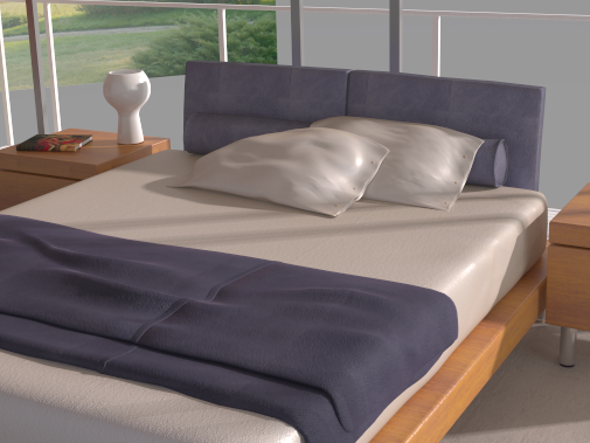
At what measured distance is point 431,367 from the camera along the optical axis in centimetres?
291

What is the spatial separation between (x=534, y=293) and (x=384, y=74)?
1.18 meters

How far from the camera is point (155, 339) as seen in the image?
2664 mm

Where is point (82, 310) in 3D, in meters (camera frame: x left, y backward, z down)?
(0.58, -2.85, 0.24)

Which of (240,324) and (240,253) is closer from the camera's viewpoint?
(240,324)

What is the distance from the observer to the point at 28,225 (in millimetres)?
3630

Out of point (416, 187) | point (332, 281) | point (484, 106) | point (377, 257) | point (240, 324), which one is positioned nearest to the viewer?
point (240, 324)

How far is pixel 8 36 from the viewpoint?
2267cm

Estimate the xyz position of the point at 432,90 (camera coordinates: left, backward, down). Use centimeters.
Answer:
(-56, -423, -54)

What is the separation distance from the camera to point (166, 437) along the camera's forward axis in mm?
2281

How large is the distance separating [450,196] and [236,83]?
4.23ft

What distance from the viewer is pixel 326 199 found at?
3.83 metres

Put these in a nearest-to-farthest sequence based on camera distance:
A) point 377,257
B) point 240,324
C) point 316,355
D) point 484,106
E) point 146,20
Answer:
point 316,355 → point 240,324 → point 377,257 → point 484,106 → point 146,20

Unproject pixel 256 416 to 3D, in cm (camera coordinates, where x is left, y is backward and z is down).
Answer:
(9, -234, 44)

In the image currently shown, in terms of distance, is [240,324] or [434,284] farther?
[434,284]

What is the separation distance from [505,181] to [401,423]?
5.13 feet

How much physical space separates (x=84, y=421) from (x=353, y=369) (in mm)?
641

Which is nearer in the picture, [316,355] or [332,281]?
[316,355]

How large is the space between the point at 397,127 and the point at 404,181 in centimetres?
32

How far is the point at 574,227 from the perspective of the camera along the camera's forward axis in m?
3.59

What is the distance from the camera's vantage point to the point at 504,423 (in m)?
3.42

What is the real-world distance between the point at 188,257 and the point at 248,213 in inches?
22.1

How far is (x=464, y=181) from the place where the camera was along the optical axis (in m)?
3.93
